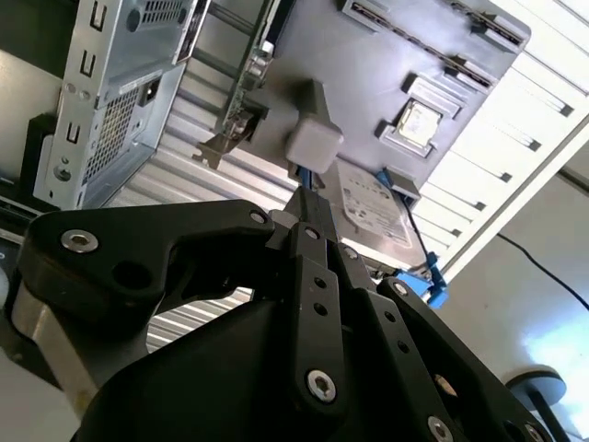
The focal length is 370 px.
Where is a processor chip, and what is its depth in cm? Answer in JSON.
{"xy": [418, 126], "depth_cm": 33.8}
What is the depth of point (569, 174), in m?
0.580
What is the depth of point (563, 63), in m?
0.323
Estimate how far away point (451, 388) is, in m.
0.089
